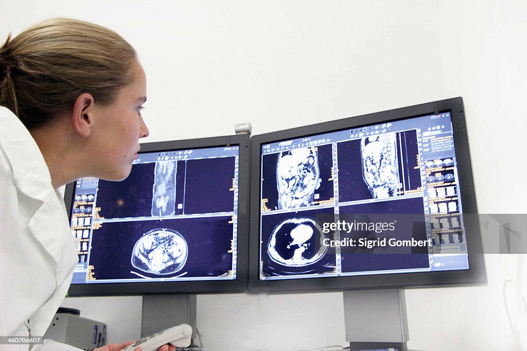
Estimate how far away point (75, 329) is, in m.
1.218
